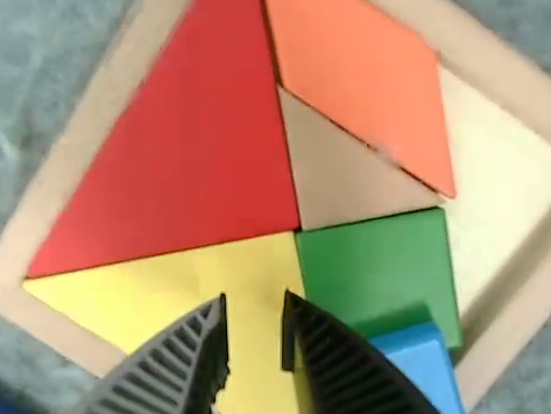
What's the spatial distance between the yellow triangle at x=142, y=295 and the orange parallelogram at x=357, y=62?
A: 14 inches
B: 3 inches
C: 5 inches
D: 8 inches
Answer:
B
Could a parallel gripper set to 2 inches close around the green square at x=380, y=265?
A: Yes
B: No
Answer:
A
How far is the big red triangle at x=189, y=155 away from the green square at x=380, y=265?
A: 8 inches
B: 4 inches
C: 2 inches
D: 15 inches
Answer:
C
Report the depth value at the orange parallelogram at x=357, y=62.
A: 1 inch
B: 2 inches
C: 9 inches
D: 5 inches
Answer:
D
